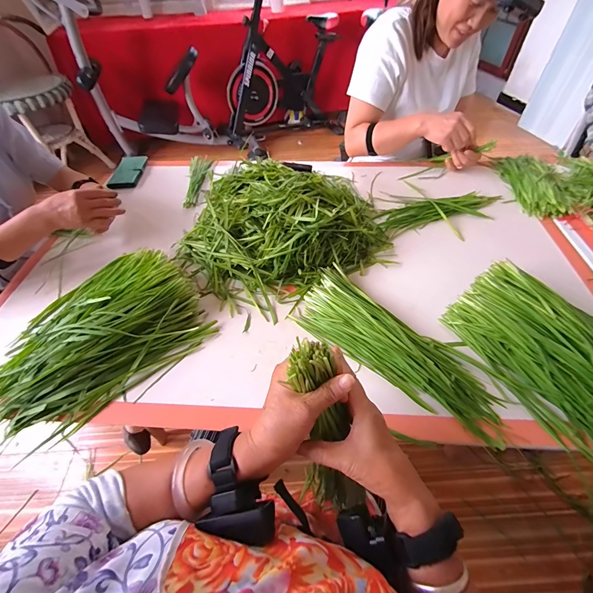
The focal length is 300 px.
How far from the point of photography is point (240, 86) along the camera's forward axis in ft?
7.678

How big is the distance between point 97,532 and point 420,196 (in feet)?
2.879

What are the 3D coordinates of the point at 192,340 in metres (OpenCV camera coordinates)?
(-0.183, 0.078, 0.534)

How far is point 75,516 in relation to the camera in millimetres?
266

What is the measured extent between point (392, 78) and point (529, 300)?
730mm

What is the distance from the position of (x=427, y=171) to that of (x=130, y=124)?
89.14 inches

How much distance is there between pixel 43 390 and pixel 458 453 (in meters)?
1.201

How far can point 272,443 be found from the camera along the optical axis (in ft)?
0.932

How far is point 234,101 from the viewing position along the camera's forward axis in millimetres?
2360

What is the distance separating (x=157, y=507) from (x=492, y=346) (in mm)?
514

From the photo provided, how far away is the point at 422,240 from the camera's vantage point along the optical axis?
2.267 feet

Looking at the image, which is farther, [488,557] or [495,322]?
[488,557]

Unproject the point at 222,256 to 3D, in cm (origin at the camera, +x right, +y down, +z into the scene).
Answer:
(-15.1, -8.2, 61.7)

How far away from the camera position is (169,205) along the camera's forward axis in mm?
854

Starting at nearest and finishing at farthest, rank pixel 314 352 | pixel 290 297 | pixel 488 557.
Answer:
pixel 314 352 → pixel 290 297 → pixel 488 557

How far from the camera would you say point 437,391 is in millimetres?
459

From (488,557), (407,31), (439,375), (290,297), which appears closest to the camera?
(439,375)

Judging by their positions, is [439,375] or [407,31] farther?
[407,31]

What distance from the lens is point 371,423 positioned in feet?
1.017

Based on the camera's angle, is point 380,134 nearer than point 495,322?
No

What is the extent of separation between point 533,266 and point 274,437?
635 mm

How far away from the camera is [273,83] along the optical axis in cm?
243.2

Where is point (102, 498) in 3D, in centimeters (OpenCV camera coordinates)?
(-18.2, 18.9, 28.5)
